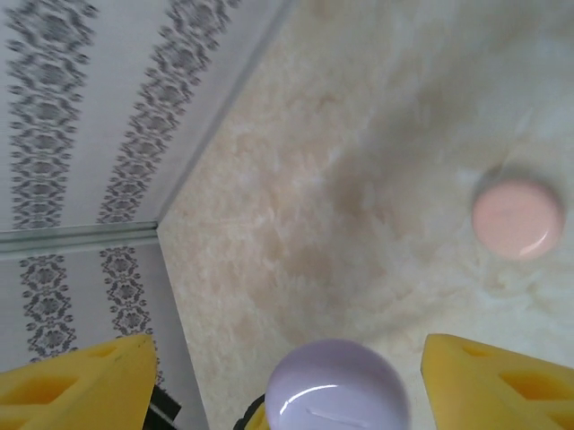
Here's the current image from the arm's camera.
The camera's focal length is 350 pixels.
Question: Horizontal direction for moving the pink round case near (518, 218) to the lilac round case near (336, 390)? (left/right)
Answer: Left.

Question: Which way, up or down in the image, would the pink round case near (518, 218) have to slide to end up at the lilac round case near (336, 390)?
Answer: Down.

Question: Suppose the lilac round case near (336, 390) doesn't move. Would the pink round case near (518, 218) have to travel farther from the camera or closer to the camera to reach it?
Answer: Closer.

